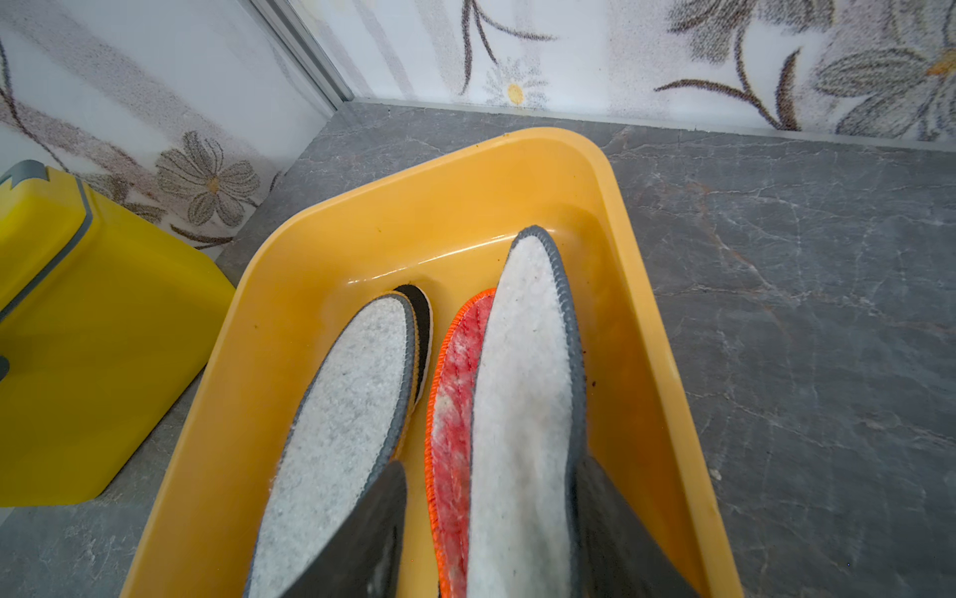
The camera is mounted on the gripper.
[request] Along the gripper's pointing direction, how far is the fingertip plane from the felt insole at (456, 368) in cm?
[reply] roughly 8.3 cm
[request] Looking at the image, how far left or right of the fingertips is the felt insole at (456, 368) in cm?
[reply] left 1.7 cm
